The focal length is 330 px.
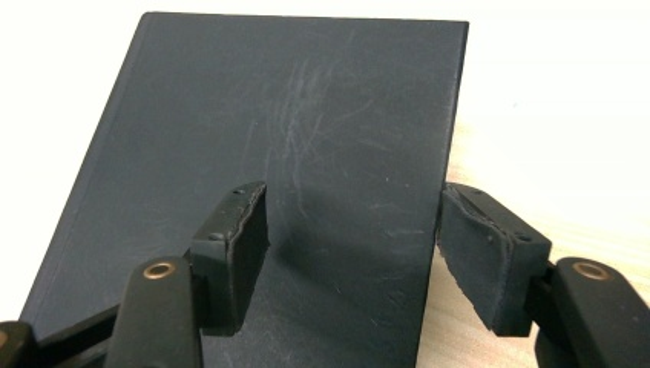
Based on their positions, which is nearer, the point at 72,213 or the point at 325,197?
the point at 325,197

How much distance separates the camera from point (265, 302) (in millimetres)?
94

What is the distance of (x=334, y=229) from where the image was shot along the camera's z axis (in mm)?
110

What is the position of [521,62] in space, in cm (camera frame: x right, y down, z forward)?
(9.1, -5.6, 15.2)

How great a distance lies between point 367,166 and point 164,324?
7.8cm

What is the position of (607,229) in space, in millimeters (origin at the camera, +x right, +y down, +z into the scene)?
(110, 17, 127)

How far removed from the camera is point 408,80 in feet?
0.385

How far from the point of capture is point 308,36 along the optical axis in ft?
0.431

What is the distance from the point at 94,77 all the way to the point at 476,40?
0.222m

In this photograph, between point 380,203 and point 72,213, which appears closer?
point 380,203

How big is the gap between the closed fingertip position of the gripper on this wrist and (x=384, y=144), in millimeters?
25

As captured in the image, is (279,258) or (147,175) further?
(147,175)

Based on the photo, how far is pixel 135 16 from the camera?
21.3 cm

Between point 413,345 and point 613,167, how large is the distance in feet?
0.365

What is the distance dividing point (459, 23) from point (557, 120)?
0.065 m

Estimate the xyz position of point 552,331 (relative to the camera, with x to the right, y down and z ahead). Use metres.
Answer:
(0.043, 0.027, 0.062)

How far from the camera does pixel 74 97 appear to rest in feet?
0.675

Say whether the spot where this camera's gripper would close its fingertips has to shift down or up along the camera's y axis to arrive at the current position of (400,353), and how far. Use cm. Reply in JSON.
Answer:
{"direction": "down", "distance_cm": 4.1}

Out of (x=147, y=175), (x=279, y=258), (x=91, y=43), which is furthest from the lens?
(x=91, y=43)

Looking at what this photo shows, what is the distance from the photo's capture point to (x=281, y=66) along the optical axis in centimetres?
13.1

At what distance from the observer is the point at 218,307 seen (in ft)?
0.225

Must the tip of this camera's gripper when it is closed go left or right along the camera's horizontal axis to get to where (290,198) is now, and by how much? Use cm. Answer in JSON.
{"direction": "left", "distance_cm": 2.0}

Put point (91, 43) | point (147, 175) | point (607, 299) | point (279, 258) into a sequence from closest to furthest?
point (607, 299) < point (279, 258) < point (147, 175) < point (91, 43)

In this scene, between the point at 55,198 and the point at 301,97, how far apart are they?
0.531 ft

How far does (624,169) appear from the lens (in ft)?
0.432

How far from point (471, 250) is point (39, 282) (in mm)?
147

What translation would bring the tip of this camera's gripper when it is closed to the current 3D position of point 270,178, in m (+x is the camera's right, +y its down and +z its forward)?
(-0.027, -0.010, 0.001)
